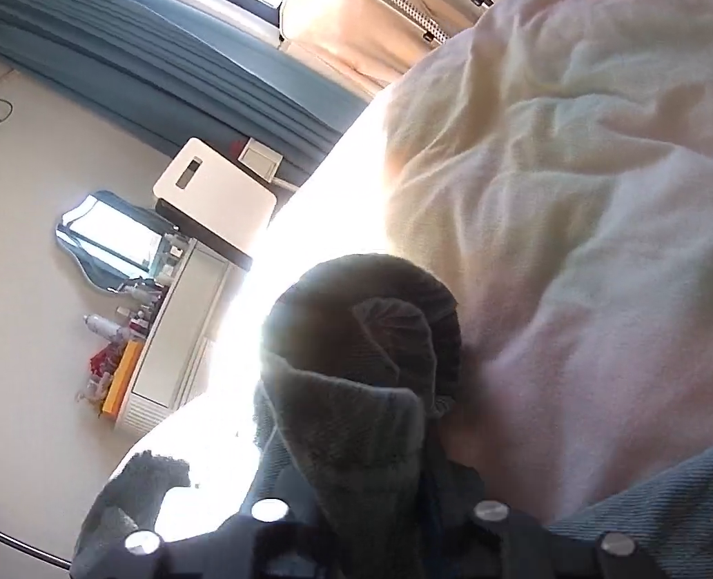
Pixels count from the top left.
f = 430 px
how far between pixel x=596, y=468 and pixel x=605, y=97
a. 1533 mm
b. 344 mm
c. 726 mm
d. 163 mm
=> d
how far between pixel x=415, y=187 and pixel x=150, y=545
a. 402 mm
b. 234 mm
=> b
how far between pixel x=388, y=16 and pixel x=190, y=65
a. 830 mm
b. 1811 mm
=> a
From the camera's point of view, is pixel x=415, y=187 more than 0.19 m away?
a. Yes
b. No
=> a
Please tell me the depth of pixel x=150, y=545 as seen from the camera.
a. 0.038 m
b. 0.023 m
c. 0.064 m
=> c
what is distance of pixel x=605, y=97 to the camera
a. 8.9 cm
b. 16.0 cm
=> b
